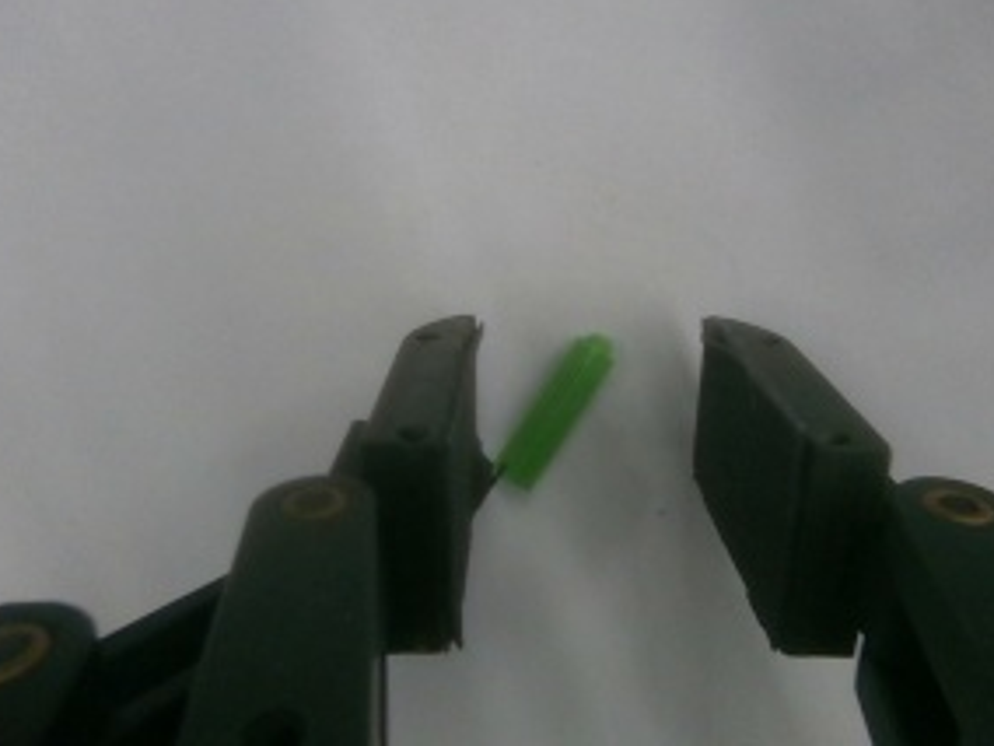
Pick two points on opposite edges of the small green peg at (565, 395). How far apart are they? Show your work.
Actual size ≈ 2.6 cm
Opposite edges: (511, 481), (603, 337)
Apparent size = sqrt((603 - 511)^2 + (481 - 337)^2) = 171 px
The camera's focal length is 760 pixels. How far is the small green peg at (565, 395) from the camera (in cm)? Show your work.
Distance = focal length * actual size / apparent size = 760 * 2.6 / 171 = 11.6 cm
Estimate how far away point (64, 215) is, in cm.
12.1
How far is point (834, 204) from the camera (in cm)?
11.6
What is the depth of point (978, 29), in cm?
11.7
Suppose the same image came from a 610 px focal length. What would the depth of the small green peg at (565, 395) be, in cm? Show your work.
Distance = focal length * actual size / apparent size = 610 * 2.6 / 171 = 9.3 cm
